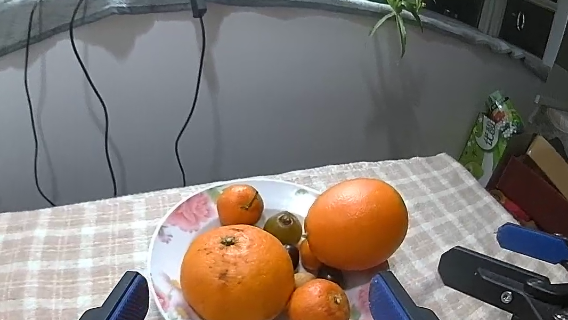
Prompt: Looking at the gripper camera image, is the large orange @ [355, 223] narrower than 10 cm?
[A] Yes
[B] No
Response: [A] Yes

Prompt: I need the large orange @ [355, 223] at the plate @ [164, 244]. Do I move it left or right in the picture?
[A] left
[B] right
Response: [A] left

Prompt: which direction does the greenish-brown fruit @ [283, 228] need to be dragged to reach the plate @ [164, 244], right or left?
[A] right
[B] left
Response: [B] left

